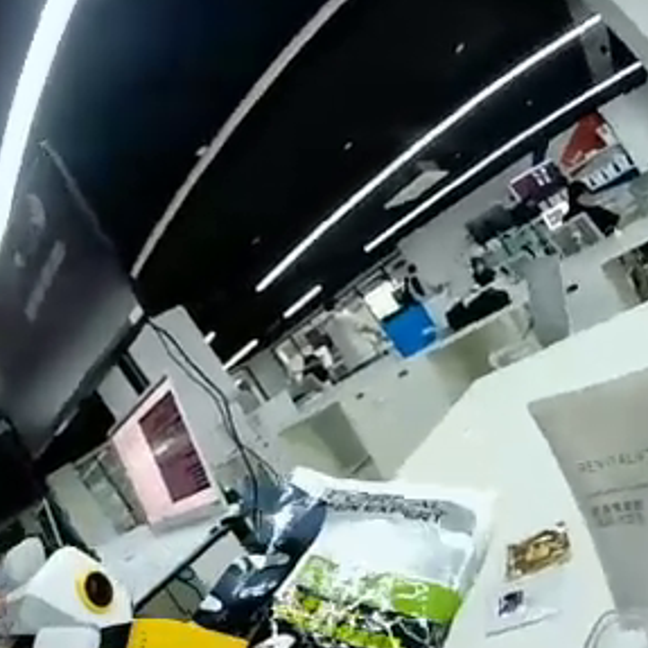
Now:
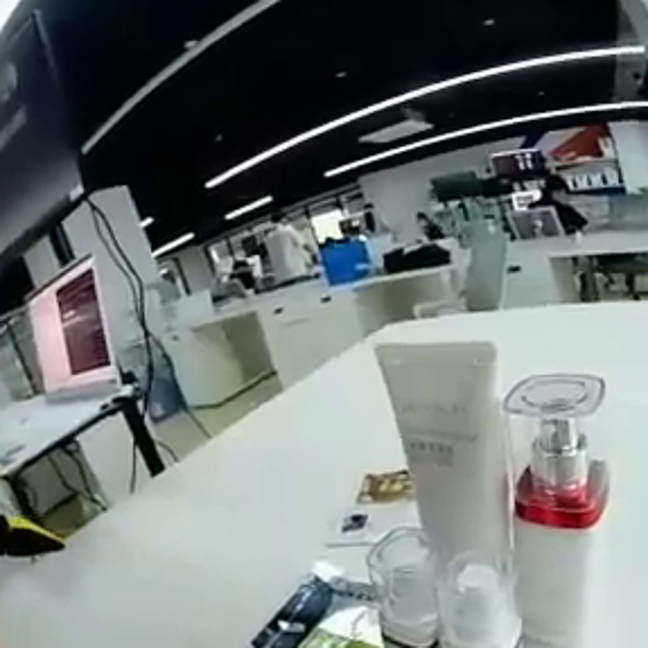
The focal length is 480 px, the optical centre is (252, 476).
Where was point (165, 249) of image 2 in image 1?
[235, 360]
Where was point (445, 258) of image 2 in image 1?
[505, 299]
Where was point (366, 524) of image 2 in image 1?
[525, 601]
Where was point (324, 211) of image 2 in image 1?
[373, 286]
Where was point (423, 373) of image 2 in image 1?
[593, 423]
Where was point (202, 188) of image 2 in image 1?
[253, 293]
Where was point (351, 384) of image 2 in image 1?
[459, 453]
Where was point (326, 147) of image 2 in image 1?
[358, 223]
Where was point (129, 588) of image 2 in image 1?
out of view
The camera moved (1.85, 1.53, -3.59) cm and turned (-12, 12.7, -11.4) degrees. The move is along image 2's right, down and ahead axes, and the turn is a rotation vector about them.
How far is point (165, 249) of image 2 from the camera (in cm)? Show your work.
Match in image 1: (235, 360)
Lens distortion: too large to triangulate
Depth: about 524.9 cm
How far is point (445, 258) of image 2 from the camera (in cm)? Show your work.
Match in image 1: (505, 299)
Lens distortion: too large to triangulate
Depth: about 228.3 cm
